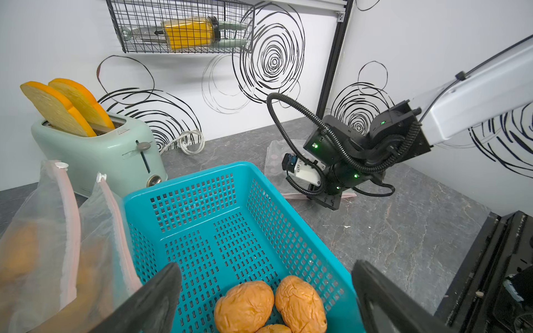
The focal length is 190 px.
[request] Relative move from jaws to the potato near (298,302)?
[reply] Right by 47 mm / down by 185 mm / forward by 90 mm.
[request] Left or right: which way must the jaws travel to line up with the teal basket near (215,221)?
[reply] Left.
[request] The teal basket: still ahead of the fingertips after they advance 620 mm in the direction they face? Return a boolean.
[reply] False
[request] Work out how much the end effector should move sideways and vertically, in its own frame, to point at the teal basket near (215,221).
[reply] Left by 112 mm / down by 204 mm.
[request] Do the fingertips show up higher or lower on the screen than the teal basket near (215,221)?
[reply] Lower.
